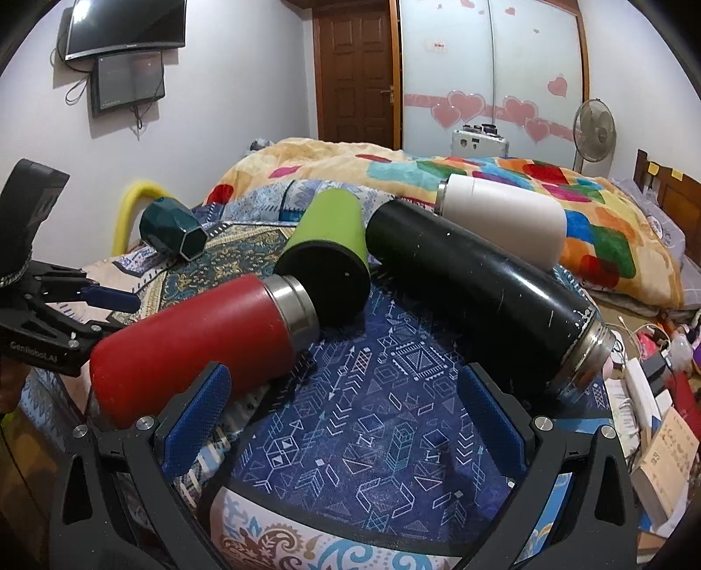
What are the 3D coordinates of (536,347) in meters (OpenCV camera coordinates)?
(0.101, 0.030, 0.113)

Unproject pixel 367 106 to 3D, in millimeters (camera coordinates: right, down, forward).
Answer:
(247, -1806, 2213)

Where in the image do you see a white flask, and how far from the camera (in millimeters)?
(504, 219), 214 millimeters

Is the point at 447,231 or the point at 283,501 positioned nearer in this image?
the point at 283,501

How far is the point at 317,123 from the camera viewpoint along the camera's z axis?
2474mm

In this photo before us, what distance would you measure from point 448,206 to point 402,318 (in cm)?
12.2

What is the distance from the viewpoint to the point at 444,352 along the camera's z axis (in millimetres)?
169

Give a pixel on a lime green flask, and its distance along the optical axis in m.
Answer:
(329,245), 0.160 m

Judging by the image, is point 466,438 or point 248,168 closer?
point 466,438

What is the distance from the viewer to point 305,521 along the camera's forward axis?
8.5 centimetres

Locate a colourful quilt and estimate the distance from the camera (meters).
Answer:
[438,171], 0.620 meters

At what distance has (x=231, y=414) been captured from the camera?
0.133 m

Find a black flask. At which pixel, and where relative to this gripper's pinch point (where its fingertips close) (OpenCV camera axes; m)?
[473,284], offset (0.077, -0.040, 0.019)

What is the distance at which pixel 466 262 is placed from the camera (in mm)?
156

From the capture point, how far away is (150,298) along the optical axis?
23.2cm

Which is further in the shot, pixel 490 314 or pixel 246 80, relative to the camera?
pixel 246 80

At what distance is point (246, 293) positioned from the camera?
130 mm

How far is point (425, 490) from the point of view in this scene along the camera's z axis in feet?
0.315

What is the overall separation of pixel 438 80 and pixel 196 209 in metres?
1.878

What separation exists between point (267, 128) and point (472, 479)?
7.710ft

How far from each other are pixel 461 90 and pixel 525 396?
7.013 feet
